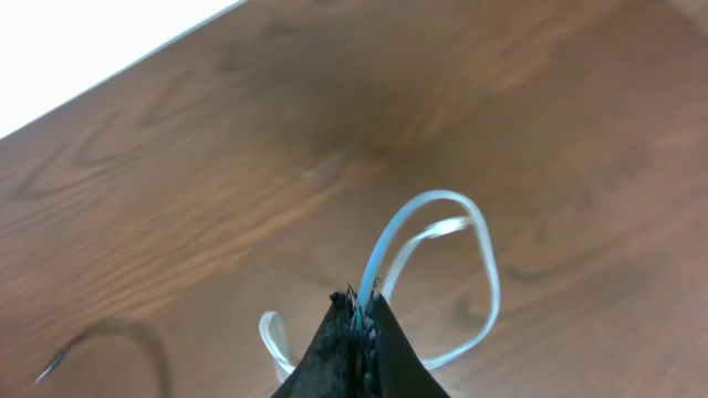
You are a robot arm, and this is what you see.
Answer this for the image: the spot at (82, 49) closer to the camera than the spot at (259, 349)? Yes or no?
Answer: No
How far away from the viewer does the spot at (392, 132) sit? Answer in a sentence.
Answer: The range from the camera to the spot at (392, 132) is 46.9cm.
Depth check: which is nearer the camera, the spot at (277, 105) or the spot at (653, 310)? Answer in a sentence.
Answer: Weighing the spot at (277, 105) against the spot at (653, 310) for camera distance, the nearer is the spot at (653, 310).
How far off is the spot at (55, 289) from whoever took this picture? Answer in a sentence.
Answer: In camera coordinates, the spot at (55, 289) has a depth of 45.1cm.
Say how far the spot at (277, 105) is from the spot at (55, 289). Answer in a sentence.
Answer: Between the spot at (277, 105) and the spot at (55, 289), the distance is 36.8cm.
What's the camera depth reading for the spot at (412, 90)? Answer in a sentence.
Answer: The spot at (412, 90) sits 48.3cm from the camera.
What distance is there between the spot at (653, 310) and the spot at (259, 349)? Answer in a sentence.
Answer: A straight line from the spot at (653, 310) to the spot at (259, 349) would be 43.6cm long.
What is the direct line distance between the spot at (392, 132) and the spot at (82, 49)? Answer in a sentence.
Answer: As the crow flies, the spot at (392, 132) to the spot at (82, 49) is 43.2cm.
